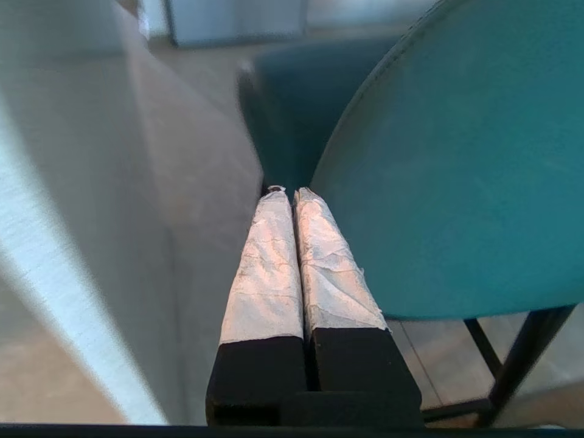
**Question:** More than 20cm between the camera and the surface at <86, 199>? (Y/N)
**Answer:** Y

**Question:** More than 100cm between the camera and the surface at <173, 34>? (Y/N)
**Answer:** Y

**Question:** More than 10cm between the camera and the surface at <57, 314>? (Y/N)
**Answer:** Y

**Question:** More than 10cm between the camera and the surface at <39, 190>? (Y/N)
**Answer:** Y

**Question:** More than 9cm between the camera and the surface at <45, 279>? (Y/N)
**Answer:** Y

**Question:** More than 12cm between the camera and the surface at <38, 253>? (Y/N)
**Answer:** Y

